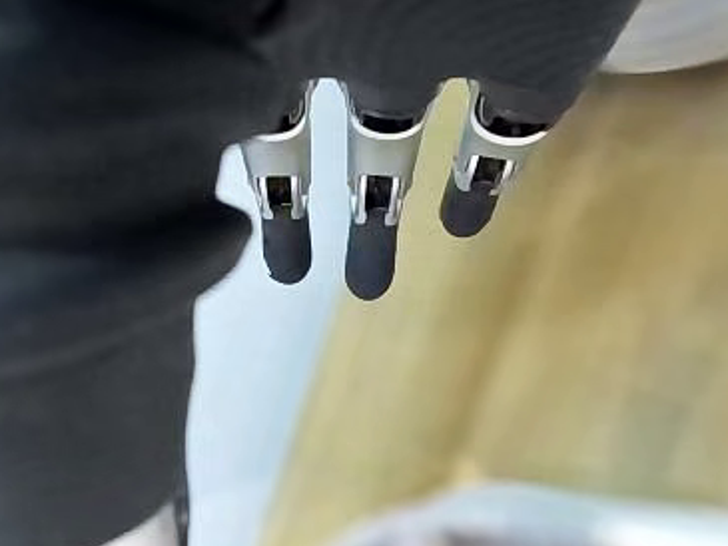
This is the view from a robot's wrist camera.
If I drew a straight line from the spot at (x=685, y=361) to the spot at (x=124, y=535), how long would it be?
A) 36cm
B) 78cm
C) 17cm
C) 17cm
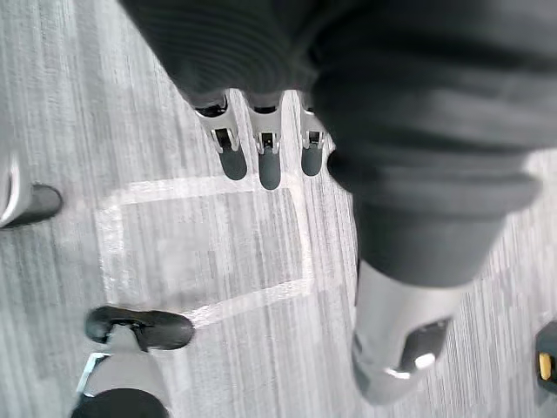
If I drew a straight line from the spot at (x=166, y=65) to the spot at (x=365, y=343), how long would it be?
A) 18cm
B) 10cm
B) 10cm
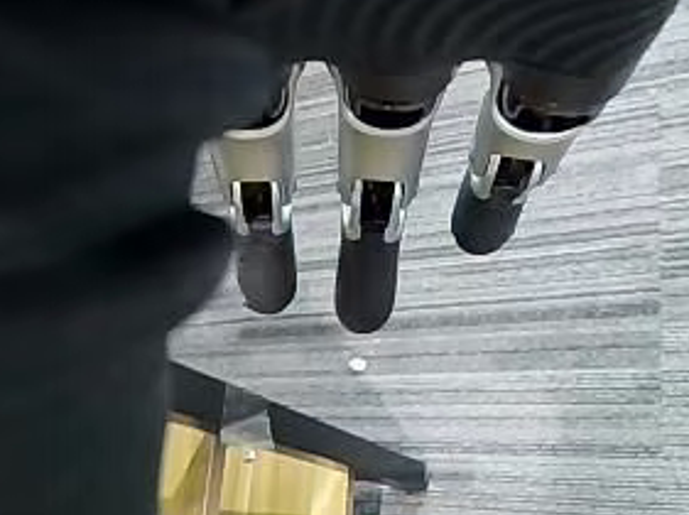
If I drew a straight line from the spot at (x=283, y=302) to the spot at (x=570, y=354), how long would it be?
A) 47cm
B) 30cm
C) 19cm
A) 47cm
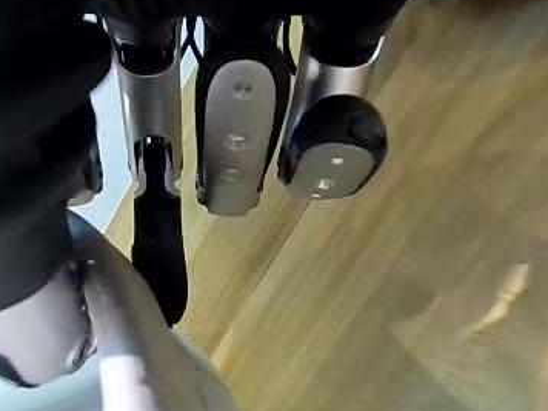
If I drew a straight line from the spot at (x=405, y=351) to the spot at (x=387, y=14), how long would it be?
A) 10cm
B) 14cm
A) 10cm
